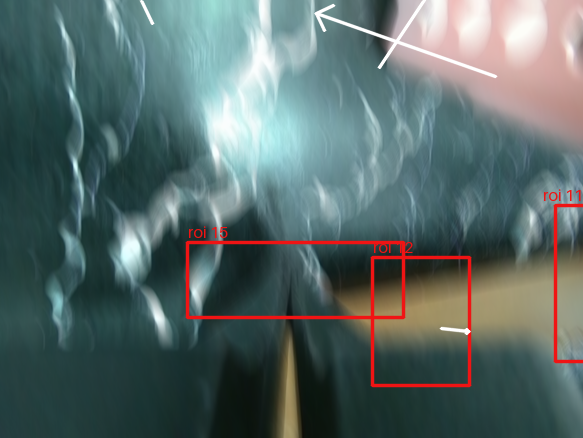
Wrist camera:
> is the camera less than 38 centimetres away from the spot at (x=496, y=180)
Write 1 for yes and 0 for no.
1
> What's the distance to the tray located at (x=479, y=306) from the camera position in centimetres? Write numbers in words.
Twenty centimetres
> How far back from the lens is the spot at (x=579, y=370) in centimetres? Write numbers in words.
Forty-two centimetres
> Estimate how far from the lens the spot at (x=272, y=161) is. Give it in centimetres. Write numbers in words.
Fourteen centimetres
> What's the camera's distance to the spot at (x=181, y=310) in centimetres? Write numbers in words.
Fifteen centimetres
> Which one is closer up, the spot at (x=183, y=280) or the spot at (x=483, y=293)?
The spot at (x=183, y=280)
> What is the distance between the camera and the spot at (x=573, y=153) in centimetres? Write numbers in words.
Twenty-one centimetres
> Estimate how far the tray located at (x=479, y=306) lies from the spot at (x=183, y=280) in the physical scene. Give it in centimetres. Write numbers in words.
Fifteen centimetres
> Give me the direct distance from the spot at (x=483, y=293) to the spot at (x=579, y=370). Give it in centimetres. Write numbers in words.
Thirty-four centimetres
